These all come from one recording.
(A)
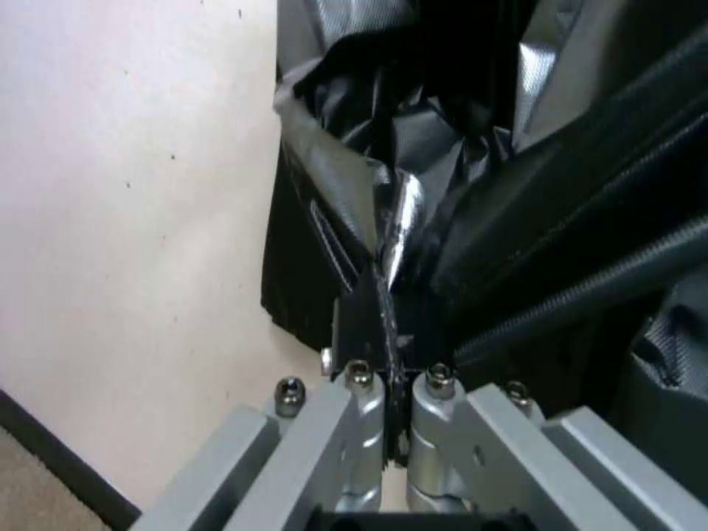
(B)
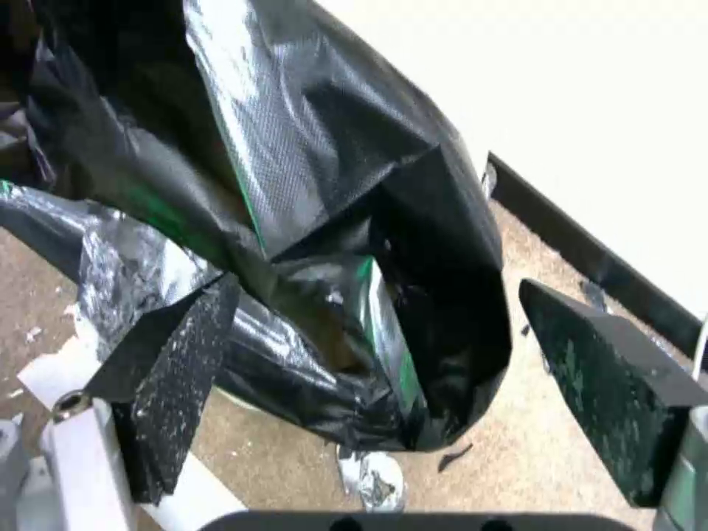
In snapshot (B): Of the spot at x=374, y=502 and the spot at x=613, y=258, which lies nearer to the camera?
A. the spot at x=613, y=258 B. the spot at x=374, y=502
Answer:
B
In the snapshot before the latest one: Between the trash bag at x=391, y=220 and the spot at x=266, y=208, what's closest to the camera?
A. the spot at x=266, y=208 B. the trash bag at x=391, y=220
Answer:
B
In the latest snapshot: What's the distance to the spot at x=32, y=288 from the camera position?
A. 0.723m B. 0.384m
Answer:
B
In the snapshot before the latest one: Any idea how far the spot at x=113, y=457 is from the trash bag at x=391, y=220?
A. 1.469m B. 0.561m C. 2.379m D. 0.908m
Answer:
B
